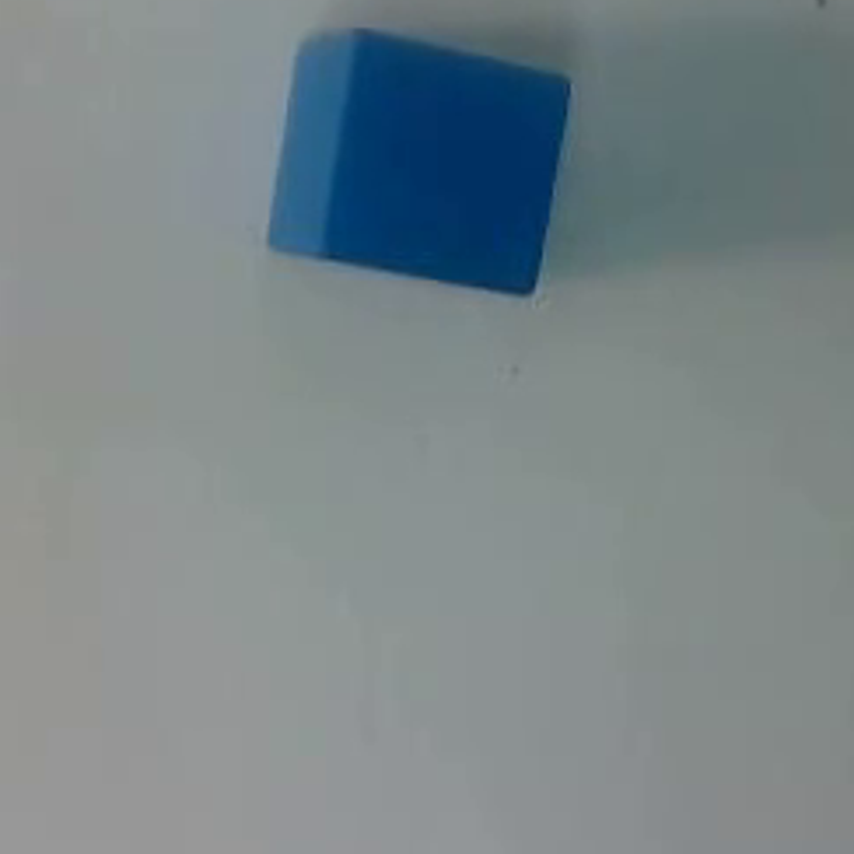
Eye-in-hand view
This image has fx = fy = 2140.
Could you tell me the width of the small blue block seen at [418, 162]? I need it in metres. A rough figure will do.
0.04 m

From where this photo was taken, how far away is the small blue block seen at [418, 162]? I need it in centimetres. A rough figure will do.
27 cm

